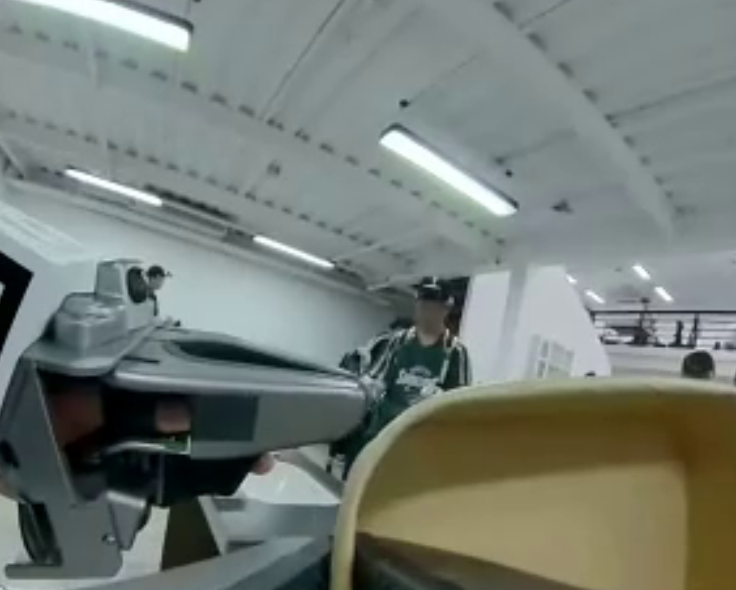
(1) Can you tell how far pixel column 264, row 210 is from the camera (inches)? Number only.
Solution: 193.8
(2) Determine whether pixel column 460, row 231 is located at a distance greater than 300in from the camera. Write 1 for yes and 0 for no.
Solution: 0
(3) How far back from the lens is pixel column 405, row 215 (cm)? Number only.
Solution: 423.7
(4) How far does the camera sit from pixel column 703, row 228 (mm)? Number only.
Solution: 2957
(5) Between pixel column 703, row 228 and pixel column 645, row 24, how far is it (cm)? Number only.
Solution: 215.7
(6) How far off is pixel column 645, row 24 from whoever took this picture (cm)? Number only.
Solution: 164.5
